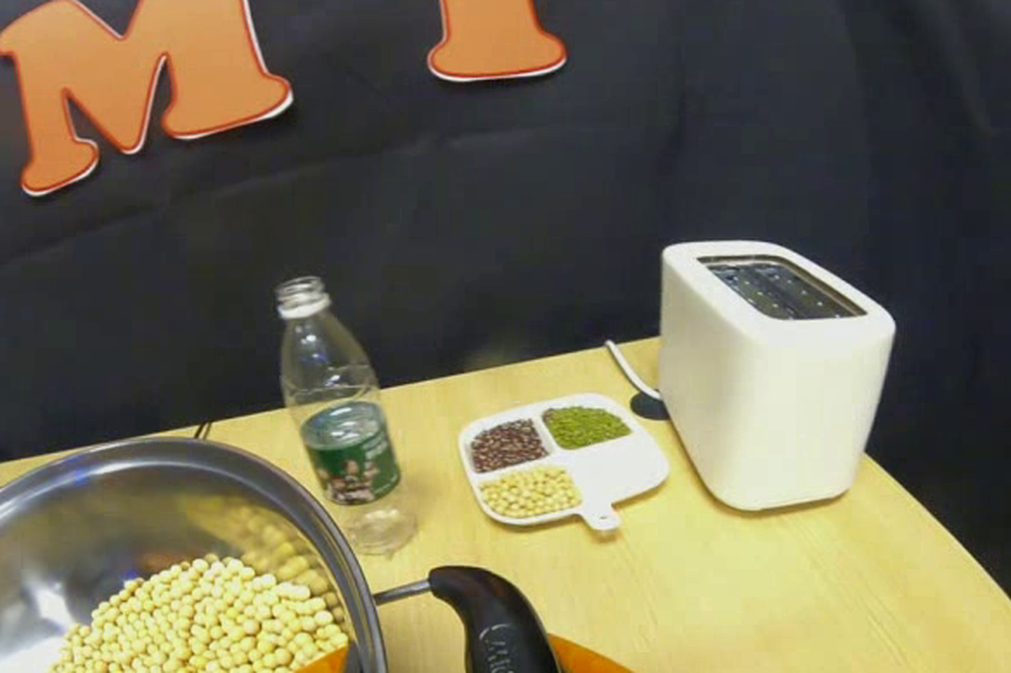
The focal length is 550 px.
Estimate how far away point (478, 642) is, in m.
0.12
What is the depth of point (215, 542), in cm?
22.1
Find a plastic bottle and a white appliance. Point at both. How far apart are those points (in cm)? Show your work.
Plastic bottle: at (333, 395), depth ≈ 33.5 cm
White appliance: at (778, 334), depth ≈ 28.1 cm
Difference in the image plane ≈ 26.8 cm
Depth difference = 33.5 - 28.1 = 5.4 cm
Straight-line distance = √(difference in the image plane² + depth difference²) = √(26.8² + 5.4²) = 27.3 cm
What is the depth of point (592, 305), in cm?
68.4
